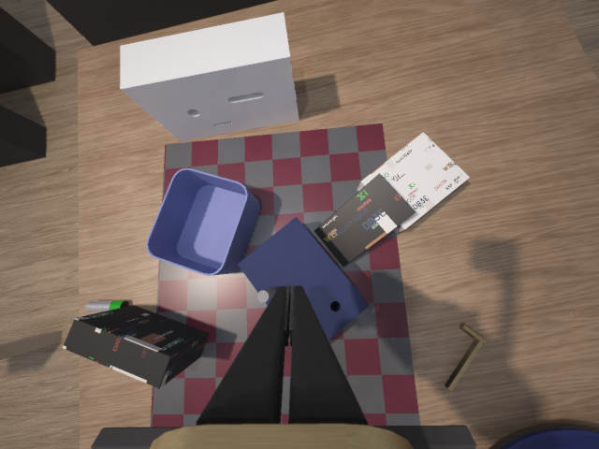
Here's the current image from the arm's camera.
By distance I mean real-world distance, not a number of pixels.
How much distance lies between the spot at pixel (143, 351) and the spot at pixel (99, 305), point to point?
Approximately 13.8 cm
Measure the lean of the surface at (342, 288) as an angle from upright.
Approximately 90 degrees
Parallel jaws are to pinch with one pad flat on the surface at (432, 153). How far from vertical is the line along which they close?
Approximately 0 degrees
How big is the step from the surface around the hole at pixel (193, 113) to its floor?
Approximately 0.7 cm
